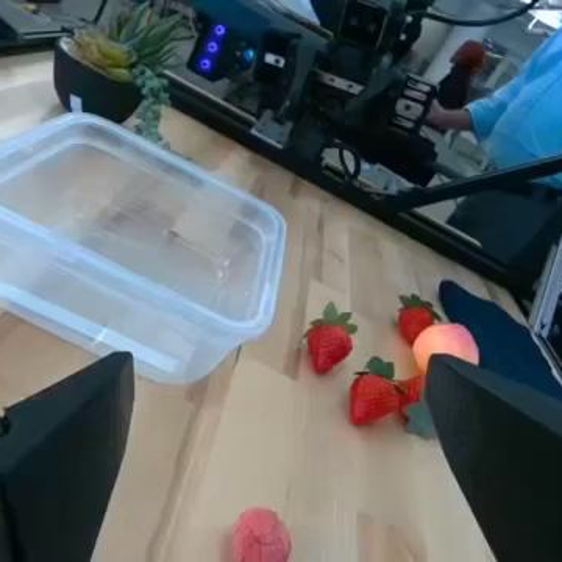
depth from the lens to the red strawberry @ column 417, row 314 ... 0.473 m.
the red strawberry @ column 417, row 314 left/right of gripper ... Right.
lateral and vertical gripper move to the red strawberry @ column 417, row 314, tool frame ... Right 0.158 m and down 0.131 m.
